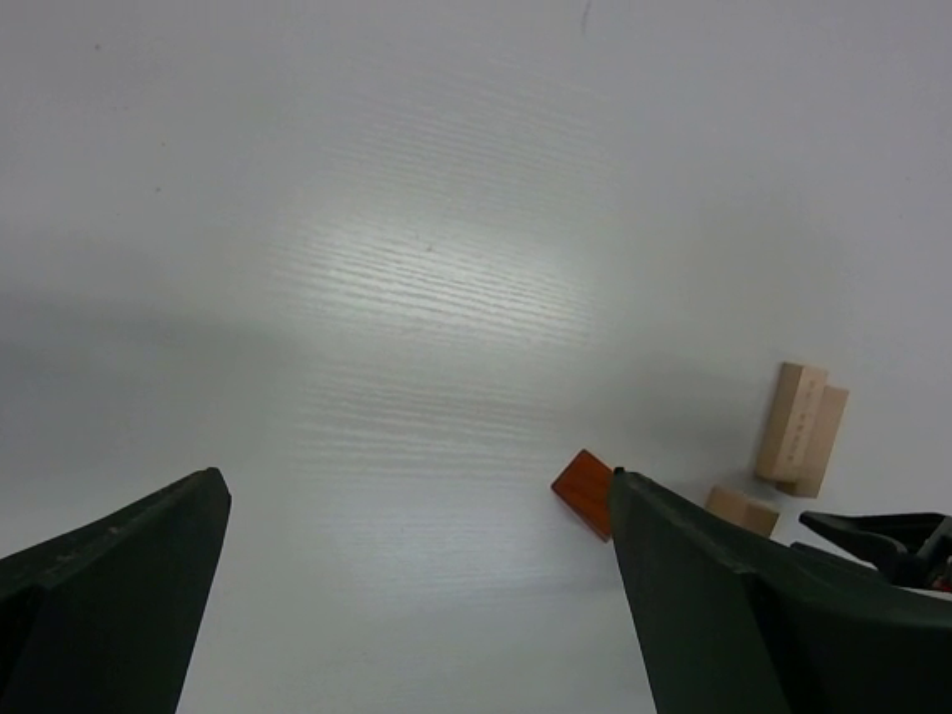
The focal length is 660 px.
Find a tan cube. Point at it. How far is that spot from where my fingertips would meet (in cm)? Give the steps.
Where the fingertips would meet: pixel (413, 482), depth: about 14.9 cm
Tan cube: pixel (794, 409), depth: about 40.5 cm
Forward = object depth - fingertip depth = 40.5 - 14.9 = 25.6 cm
Right of the fingertips: about 22.6 cm
Down from the fingertips: about -1.3 cm
Straight-line distance = sqrt(forward^2 + right^2 + down^2) = sqrt(25.6^2 + 22.6^2 + (-1.3)^2) = 34.2 cm
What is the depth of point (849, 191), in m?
0.40
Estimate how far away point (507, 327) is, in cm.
33.1
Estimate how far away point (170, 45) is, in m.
0.25
